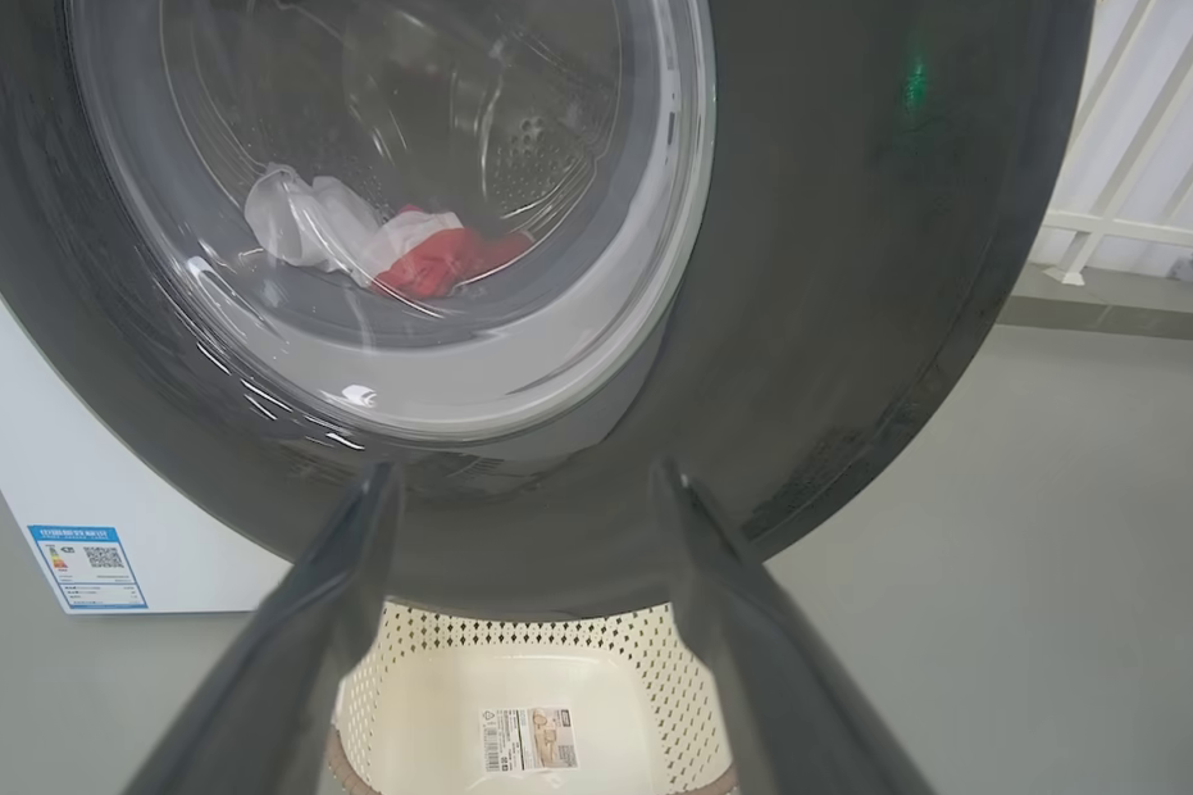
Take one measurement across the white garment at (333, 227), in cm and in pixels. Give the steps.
Physical size ≈ 12.0 cm
Edges: (247, 202), (410, 251)
Size in the image = √((410 - 247)² + (251 - 202)²) = 170 px
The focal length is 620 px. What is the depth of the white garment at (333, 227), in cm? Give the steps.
Depth = focal length · physical size / size in the image = 620 · 12.0 / 170 = 43.8 cm
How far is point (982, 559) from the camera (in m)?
0.797
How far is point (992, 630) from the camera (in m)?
0.705
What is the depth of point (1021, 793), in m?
0.553
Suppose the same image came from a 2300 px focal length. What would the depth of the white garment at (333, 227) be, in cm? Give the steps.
Depth = focal length · physical size / size in the image = 2300 · 12.0 / 170 = 162.4 cm
